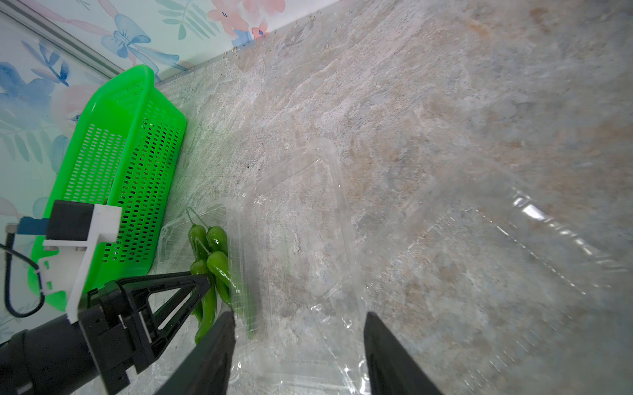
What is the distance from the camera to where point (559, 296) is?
0.157 m

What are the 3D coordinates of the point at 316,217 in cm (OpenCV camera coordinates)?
(1.7, 2.2, 26.3)

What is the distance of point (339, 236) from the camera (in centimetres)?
24.4

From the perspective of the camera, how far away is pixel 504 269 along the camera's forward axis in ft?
0.570

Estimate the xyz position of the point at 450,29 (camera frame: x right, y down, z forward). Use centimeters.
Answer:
(16.5, -17.5, 24.7)

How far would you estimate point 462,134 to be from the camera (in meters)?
0.212

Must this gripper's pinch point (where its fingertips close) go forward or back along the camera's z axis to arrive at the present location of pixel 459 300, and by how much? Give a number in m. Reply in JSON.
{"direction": "forward", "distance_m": 0.087}

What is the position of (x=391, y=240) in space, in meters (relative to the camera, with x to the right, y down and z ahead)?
(0.087, 0.039, 0.218)

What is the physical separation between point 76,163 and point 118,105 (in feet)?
0.459

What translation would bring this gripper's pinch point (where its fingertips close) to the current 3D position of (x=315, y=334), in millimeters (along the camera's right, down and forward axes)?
(12, 82, 134)

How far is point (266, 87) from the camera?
0.365m

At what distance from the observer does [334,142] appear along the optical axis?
0.278m

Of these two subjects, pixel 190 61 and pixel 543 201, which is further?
pixel 190 61

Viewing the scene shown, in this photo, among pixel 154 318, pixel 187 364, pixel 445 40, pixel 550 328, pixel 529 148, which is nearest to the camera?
pixel 187 364

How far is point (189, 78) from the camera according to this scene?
493mm

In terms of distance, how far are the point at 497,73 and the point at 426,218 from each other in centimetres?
14.8

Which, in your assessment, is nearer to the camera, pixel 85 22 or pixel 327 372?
pixel 327 372

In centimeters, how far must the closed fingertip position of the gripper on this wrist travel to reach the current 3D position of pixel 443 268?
15.6

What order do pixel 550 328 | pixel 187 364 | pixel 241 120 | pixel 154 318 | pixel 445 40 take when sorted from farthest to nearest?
pixel 241 120 → pixel 445 40 → pixel 154 318 → pixel 550 328 → pixel 187 364

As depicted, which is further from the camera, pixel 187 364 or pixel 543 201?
pixel 543 201

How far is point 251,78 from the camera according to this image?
389 mm

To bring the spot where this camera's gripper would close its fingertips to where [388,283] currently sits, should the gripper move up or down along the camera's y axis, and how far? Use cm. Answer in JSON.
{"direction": "down", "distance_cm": 2.6}

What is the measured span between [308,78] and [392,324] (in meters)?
0.307

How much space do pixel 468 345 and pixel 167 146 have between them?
479mm

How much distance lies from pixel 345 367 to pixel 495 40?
13.16 inches

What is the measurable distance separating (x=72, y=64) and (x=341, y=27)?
0.632 metres

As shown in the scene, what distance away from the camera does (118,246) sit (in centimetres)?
32.8
